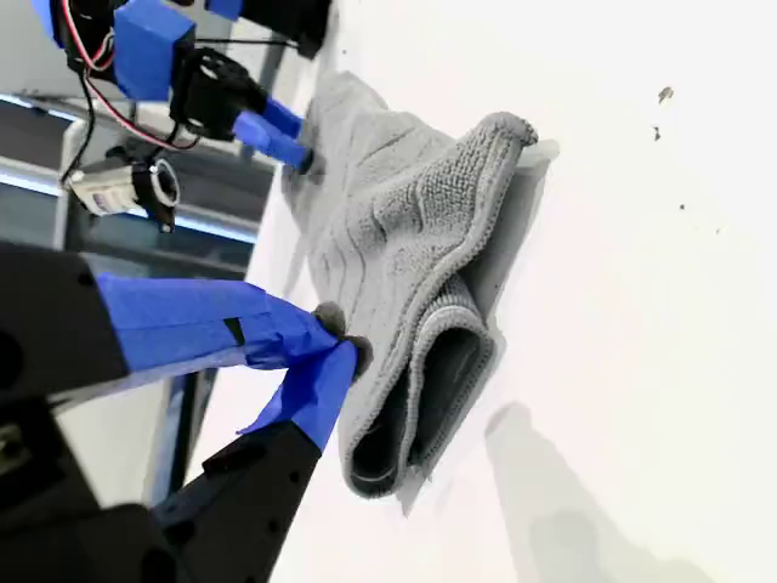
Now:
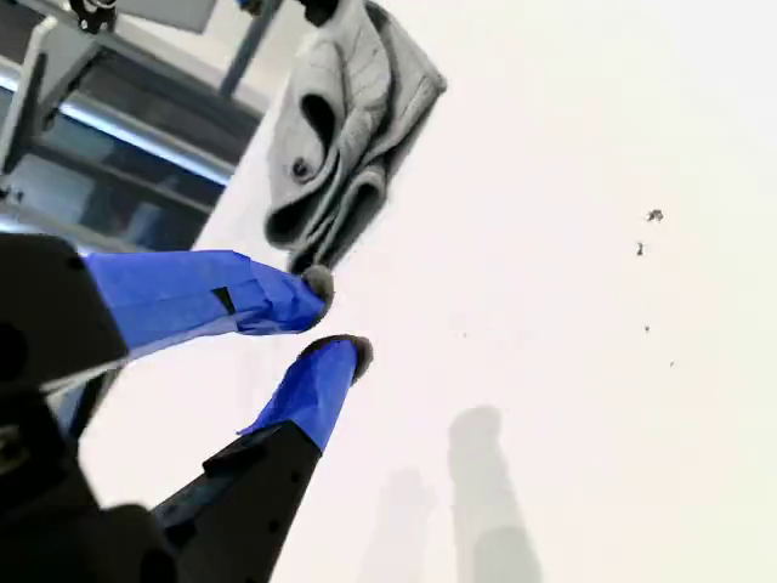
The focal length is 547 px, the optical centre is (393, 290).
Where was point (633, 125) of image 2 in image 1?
[624, 22]
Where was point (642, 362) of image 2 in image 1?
[683, 244]
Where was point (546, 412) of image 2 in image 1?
[594, 330]
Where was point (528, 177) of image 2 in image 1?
[532, 113]
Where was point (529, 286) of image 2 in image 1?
[553, 213]
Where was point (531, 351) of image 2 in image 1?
[566, 276]
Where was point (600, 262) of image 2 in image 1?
[619, 163]
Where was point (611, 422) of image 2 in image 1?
[663, 316]
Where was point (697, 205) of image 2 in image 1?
[706, 69]
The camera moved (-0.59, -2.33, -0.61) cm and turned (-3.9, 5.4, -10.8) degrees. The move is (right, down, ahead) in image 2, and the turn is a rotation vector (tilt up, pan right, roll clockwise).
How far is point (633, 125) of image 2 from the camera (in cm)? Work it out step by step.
Same point in image 1: (624, 22)
Lens distortion: small
With the camera's turn undone = (624, 22) rotated by (3.9, -5.4, 10.8) degrees = (621, 30)
Parallax in y = 30 − 125 = -95 px
Pixels from centre = 30 − 290 = -260 px
Depth = (focal length × move down − pixels from centre × move ahead) / parallax = (547 × (-2.33) − (-260) × (-0.61)) / (-95) = (-1274.51 − 158.6) / (-95) = -1433.11 / (-95) = 15.1 cm
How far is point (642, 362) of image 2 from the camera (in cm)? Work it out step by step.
Same point in image 1: (683, 244)
Lens distortion: small
With the camera's turn undone = (683, 244) rotated by (3.9, -5.4, 10.8) degrees = (628, 258)
Parallax in y = 258 − 362 = -104 px
Pixels from centre = 258 − 290 = -32 px
Depth = (focal length × move down − pixels from centre × move ahead) / parallax = (547 × (-2.33) − (-32) × (-0.61)) / (-104) = (-1274.51 − 19.52) / (-104) = -1294.03 / (-104) = 12.4 cm
